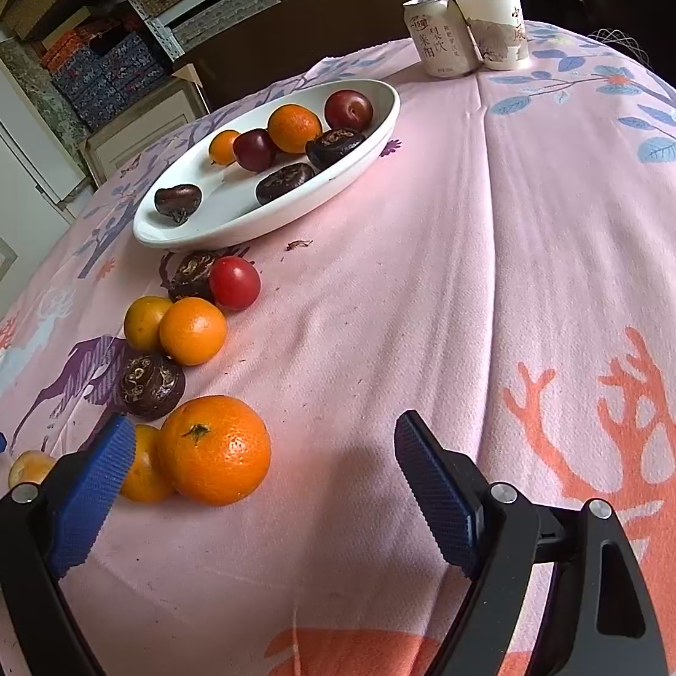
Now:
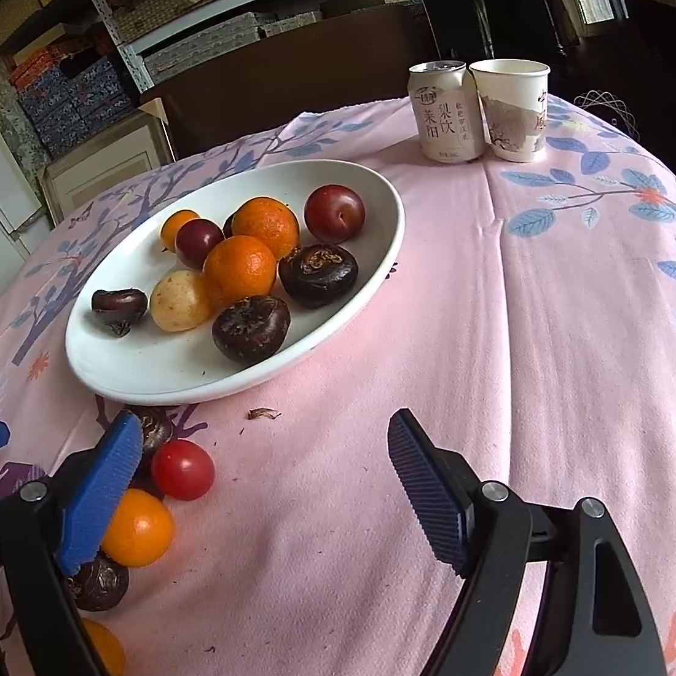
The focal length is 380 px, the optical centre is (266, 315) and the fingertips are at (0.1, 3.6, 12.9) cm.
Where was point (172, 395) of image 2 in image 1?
[228, 224]
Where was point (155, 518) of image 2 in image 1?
[210, 318]
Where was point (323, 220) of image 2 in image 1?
[339, 114]
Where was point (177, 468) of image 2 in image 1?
[230, 274]
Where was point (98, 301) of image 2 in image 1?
[160, 196]
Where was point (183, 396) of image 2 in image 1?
[236, 224]
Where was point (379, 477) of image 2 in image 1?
[390, 267]
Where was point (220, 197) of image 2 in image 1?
[257, 117]
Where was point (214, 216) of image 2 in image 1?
[252, 128]
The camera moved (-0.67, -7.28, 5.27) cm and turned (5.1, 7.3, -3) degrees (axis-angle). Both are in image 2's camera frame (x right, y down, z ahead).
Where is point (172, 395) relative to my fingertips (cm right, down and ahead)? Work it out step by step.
In image 1: (228, 224)
Lens distortion: small
Without the rotation = (228, 224) rotated by (-5.1, -7.3, 3) degrees = (183, 255)
Shift in y = 255 - 395 = -140 px
Pixels from centre = 255 - 315 = -60 px
Depth = (focal length × move down - pixels from centre × move ahead) / shift = (380 × (-7.28) - (-60) × 5.27) / (-140) = (-2766.4 - (-316.2)) / (-140) = -2450.2 / (-140) = 17.5 cm
Right of the camera ≈ -4.5 cm
Down from the camera ≈ 3.8 cm
Offset = (right, down, depth) - fingertips = (-4.5, 3.8, 17.5) - (0.1, 3.6, 12.9) = (-4.6, 0.2, 4.6) cm
Between the fingers? no
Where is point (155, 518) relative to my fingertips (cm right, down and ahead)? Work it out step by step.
In image 1: (210, 318)
Lens distortion: too large to triangulate
Depth ≈ 13.8 cm
Right of the camera ≈ -4.7 cm
Down from the camera ≈ 8.6 cm
Offset = (right, down, depth) - fingertips = (-4.7, 8.6, 13.8) - (0.1, 3.6, 12.9) = (-4.8, 5.0, 0.9) cm
Between the fingers? no
